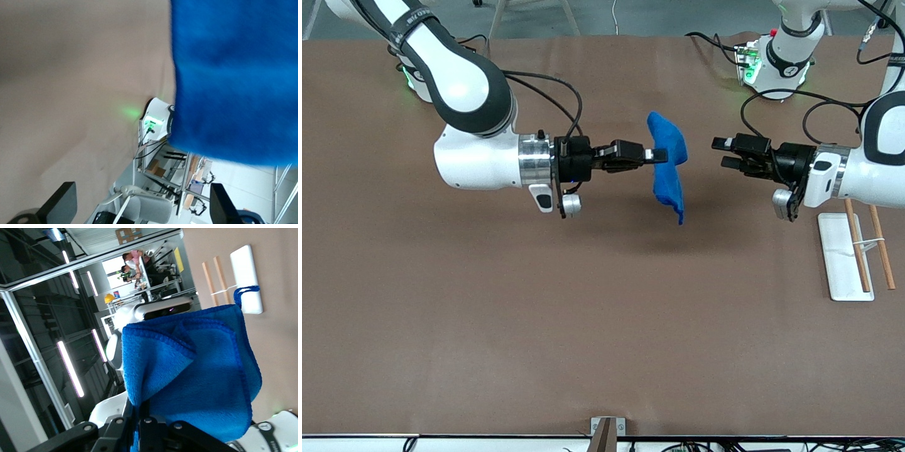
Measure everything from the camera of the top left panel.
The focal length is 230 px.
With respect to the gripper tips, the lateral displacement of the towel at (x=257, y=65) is 3.7 in right.
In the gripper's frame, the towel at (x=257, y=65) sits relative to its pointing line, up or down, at 3.8 in up.
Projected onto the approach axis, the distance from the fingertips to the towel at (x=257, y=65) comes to 1.4 in.
